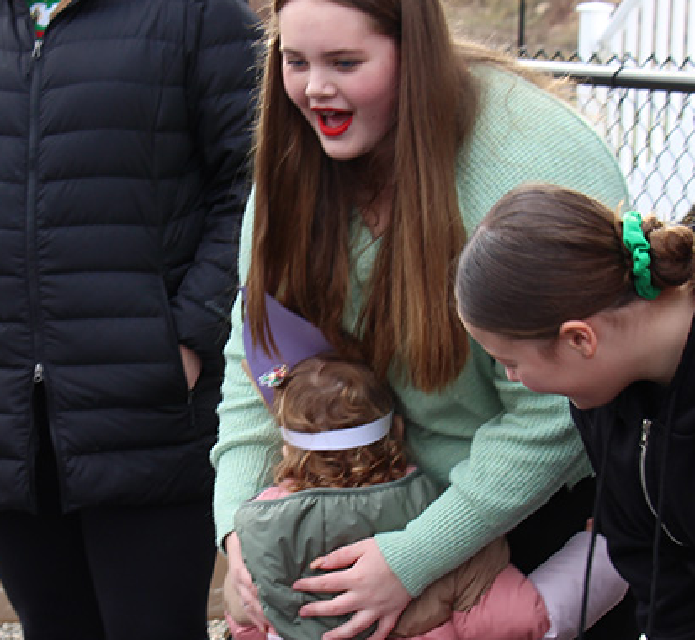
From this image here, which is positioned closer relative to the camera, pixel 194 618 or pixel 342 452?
pixel 342 452

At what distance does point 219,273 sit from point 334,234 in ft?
1.61

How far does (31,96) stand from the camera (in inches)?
107

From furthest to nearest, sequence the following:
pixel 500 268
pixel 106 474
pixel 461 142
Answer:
pixel 106 474 → pixel 461 142 → pixel 500 268

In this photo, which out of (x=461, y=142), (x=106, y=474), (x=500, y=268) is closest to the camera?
(x=500, y=268)

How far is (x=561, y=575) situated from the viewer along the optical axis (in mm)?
2288

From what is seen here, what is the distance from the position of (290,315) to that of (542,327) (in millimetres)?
510

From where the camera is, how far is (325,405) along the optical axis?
89.0 inches

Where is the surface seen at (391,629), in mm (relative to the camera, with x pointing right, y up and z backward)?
(60, -420, -2244)

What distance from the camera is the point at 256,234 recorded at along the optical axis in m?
2.33

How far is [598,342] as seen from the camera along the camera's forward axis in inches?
74.6

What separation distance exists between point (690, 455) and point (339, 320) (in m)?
0.59

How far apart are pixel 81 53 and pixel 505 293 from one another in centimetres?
109

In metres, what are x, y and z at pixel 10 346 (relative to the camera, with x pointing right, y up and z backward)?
(-0.56, -0.04, -2.74)

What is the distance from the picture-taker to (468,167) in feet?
7.27

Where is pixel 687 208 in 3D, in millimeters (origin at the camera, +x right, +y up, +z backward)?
(1517, 496, -7574)

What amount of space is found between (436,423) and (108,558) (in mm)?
725

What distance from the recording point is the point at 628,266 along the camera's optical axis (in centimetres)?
191

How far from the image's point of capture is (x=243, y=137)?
9.00 feet

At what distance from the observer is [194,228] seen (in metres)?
2.80

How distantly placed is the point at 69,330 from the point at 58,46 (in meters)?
0.46

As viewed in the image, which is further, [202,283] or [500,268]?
[202,283]

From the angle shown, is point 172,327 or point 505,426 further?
point 172,327
